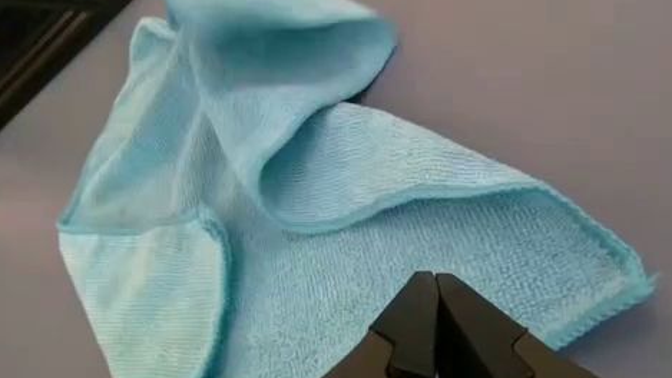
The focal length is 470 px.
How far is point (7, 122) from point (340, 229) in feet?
1.719

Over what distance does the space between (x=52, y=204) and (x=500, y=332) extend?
432 mm

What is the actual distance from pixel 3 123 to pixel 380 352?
25.63 inches

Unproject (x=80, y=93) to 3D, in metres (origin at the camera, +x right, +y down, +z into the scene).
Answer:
(-0.254, -0.095, 0.500)

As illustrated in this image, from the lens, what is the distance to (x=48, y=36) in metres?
0.548

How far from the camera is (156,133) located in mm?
354

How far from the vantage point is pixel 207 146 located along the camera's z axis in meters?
0.323

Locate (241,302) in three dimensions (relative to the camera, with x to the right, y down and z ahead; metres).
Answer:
(-0.049, 0.061, 0.250)

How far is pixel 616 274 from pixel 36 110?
60.1 cm

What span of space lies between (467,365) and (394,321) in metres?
0.014

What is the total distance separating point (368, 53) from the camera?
0.923 ft

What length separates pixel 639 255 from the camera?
15.0cm

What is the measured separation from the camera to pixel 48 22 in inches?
22.08

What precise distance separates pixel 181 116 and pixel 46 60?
27.8 cm

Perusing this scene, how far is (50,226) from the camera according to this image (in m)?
0.393

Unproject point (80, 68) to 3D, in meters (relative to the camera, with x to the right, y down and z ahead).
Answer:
(-0.267, -0.127, 0.527)

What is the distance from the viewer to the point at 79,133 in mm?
454

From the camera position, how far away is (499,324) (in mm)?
74
